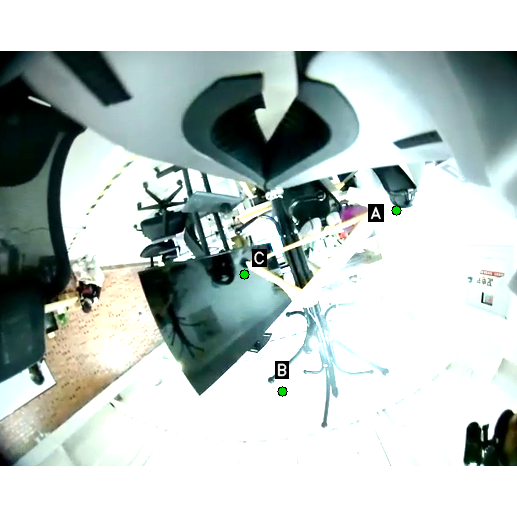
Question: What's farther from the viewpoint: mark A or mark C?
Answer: mark A

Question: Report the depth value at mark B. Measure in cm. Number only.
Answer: 151

